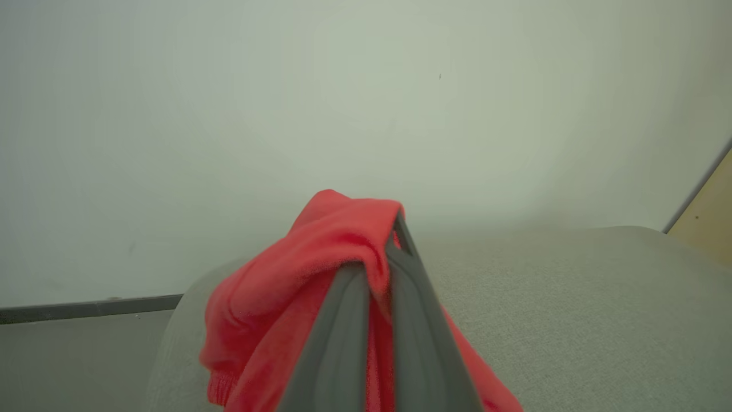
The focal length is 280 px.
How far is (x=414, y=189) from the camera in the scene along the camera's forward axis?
0.73 m

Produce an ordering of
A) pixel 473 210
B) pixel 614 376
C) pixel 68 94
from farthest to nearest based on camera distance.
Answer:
pixel 473 210
pixel 68 94
pixel 614 376

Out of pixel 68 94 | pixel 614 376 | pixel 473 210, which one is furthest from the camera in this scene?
pixel 473 210

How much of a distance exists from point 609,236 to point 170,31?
2.896 ft

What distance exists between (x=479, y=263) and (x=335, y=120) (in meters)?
0.38

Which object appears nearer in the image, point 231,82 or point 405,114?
point 231,82

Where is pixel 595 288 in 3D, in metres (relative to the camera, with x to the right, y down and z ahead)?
(0.356, 0.128, 0.422)

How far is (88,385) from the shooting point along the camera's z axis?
52.5 cm

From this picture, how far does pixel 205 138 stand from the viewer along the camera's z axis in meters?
0.52

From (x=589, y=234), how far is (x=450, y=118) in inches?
14.87

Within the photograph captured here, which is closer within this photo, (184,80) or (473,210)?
(184,80)

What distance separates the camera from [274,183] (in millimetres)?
609

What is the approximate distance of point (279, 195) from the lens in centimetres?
62.9

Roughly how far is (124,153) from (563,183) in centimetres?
112.7

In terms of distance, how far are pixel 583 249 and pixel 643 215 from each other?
33.84 inches

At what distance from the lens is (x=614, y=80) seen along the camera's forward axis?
2.331 feet

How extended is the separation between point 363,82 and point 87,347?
815mm

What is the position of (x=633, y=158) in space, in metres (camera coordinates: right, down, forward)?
(0.891, -0.153, 0.897)

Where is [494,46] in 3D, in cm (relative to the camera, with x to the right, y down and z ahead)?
(27.1, -33.0, 57.6)

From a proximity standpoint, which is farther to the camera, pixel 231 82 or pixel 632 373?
pixel 231 82

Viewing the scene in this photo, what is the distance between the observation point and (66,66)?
15.81 inches

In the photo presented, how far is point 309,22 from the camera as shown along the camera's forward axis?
465mm

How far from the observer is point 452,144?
684 mm
